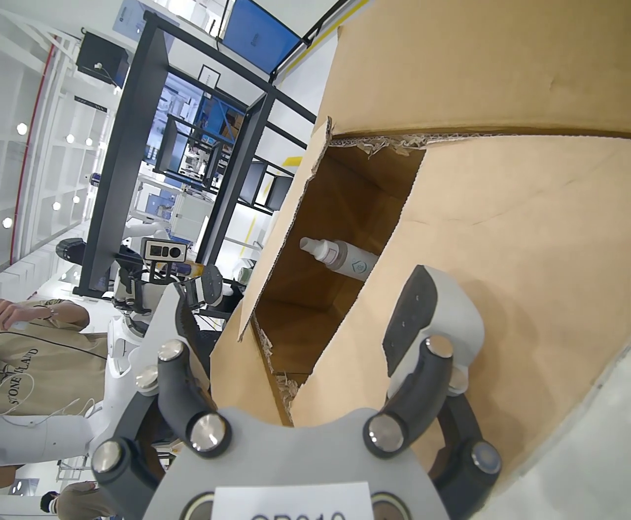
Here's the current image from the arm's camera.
what's the gap in depth from pixel <499, 26> to pixel <124, 395>
Reply in plain English. About 303 mm.
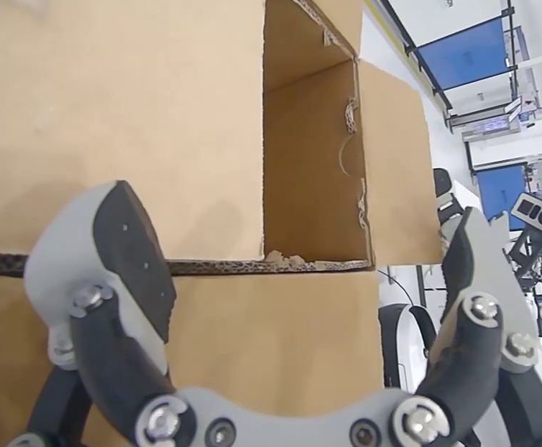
what's the gap in depth from pixel <435, 431> to pixel <86, 335>
Reply in plain English. About 20 mm.
